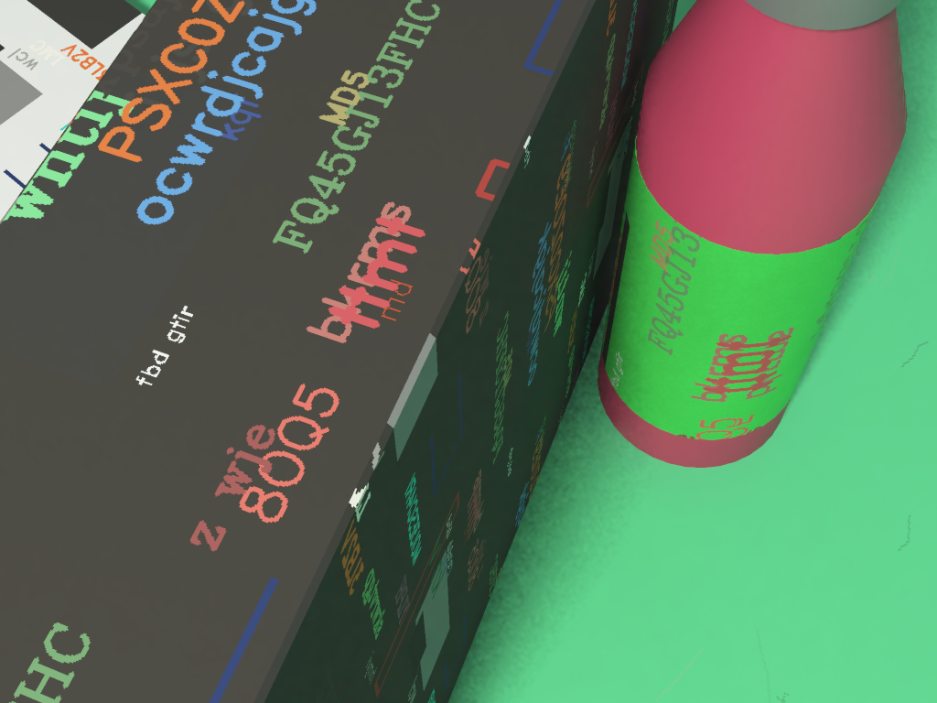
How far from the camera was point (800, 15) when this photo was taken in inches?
7.85

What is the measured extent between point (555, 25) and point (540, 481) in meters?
0.151

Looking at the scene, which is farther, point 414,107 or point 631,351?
point 631,351

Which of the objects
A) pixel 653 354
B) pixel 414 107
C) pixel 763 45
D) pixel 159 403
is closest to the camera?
pixel 159 403

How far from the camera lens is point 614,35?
0.696ft

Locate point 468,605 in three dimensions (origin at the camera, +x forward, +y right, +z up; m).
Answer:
(0.266, 0.000, -0.051)

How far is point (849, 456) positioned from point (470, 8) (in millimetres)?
177

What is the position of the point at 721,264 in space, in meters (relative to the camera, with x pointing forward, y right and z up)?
(0.244, 0.047, 0.016)

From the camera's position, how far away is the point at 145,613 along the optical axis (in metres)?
0.140

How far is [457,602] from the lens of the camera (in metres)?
0.250

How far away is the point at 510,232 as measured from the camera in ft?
0.595

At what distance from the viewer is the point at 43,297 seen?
0.527ft

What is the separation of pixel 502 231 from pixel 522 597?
0.142 m

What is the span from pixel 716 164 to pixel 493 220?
0.070 metres

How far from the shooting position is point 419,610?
21.1 centimetres

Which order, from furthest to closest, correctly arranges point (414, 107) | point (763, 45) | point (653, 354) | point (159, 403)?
point (653, 354) > point (763, 45) > point (414, 107) > point (159, 403)

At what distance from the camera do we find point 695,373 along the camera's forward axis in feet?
0.911

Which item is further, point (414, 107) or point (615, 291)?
point (615, 291)

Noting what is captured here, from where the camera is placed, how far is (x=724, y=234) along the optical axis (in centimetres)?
23.6

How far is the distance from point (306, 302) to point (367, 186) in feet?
0.062

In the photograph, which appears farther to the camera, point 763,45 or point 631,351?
point 631,351

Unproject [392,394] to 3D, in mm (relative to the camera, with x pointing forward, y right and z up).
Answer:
(154, -9, -5)

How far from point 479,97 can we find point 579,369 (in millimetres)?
154
